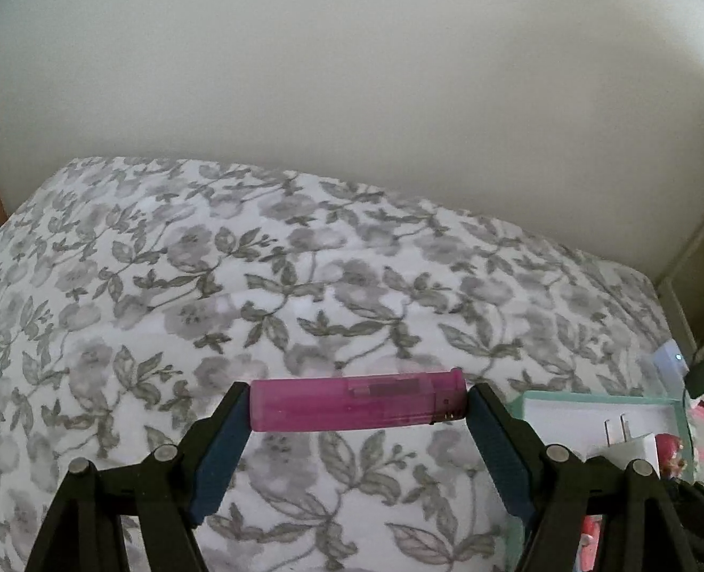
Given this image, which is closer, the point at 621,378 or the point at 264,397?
the point at 264,397

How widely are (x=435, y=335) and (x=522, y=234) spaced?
0.848ft

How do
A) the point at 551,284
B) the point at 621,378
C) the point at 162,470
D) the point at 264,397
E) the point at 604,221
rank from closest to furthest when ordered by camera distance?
the point at 162,470 → the point at 264,397 → the point at 621,378 → the point at 551,284 → the point at 604,221

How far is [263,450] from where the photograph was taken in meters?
0.23

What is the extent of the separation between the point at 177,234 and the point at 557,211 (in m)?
0.57

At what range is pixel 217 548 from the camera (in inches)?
6.60

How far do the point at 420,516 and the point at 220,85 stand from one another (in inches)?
24.04

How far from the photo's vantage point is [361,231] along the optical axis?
1.333 ft

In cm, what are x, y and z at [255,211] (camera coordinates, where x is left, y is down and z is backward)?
(12.8, -9.8, -41.2)

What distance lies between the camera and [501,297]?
1.180ft

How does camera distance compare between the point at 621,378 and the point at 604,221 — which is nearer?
the point at 621,378

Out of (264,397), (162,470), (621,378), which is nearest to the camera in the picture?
(162,470)

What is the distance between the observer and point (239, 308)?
309 mm

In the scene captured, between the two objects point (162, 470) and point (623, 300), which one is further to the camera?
point (623, 300)

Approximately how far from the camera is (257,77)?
414mm

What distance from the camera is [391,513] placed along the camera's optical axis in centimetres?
20.4

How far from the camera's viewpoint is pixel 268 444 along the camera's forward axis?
0.23 m

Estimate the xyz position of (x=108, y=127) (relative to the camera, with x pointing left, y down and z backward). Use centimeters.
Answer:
(50.7, -33.9, -48.5)

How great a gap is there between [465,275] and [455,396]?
28.8 cm

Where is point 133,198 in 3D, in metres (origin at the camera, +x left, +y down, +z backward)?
(0.341, -0.141, -0.418)

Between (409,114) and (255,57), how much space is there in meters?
0.25

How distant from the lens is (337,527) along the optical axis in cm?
19.4

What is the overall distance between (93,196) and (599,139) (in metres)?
0.83
